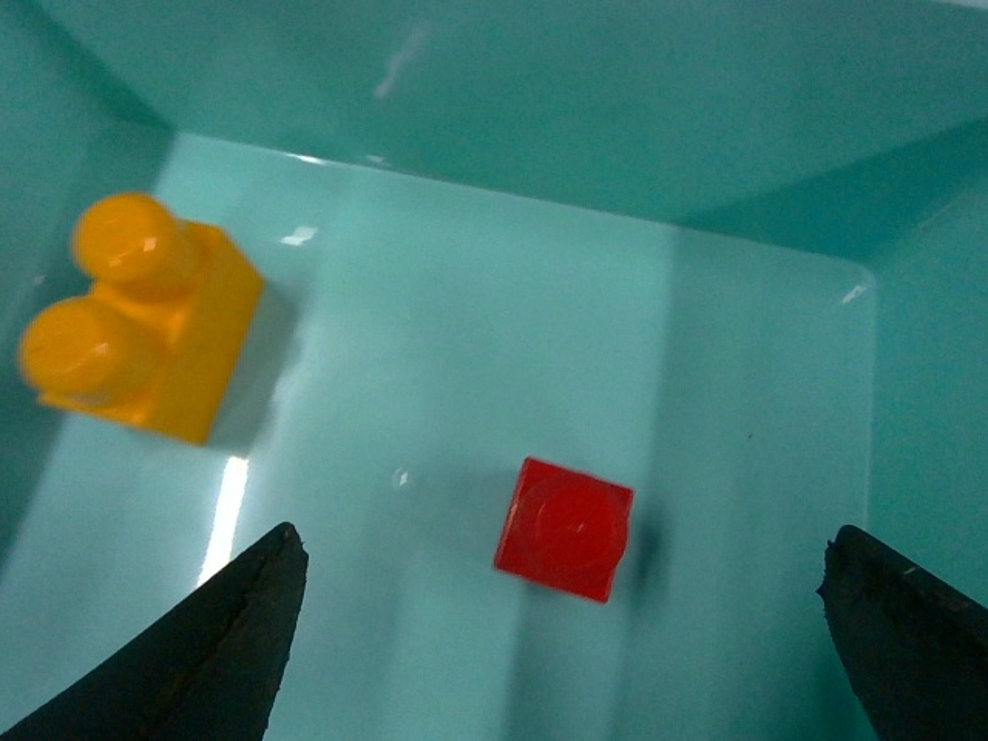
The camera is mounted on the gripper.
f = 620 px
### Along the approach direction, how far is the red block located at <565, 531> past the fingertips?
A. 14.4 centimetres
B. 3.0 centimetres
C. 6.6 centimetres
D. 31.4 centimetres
B

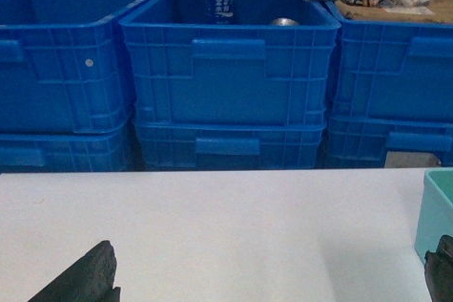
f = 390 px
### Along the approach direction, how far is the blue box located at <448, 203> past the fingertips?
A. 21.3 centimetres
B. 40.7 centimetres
A

